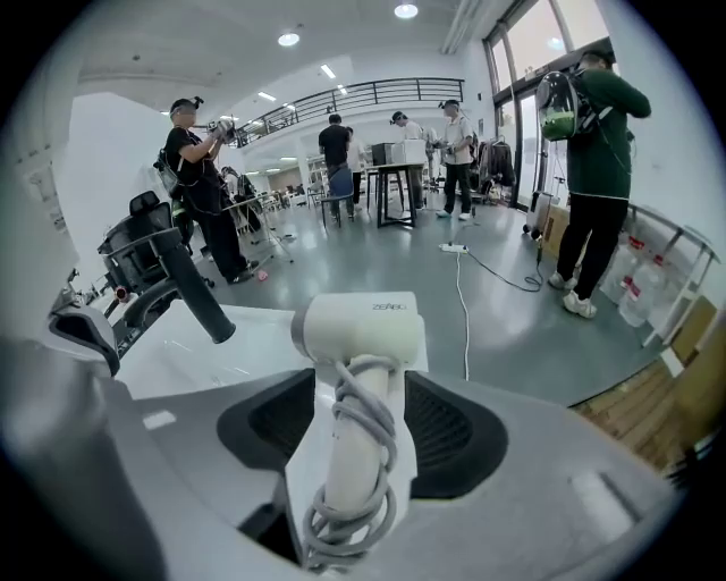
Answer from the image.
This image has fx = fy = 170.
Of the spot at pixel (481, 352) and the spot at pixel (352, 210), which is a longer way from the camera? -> spot at pixel (352, 210)
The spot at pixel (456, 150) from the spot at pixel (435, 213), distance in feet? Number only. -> 3.2
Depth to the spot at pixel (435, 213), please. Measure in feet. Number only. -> 8.0
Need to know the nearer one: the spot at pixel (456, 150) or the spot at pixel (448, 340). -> spot at pixel (448, 340)
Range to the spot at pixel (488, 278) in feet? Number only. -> 3.3
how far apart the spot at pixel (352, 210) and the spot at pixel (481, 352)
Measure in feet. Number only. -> 8.2
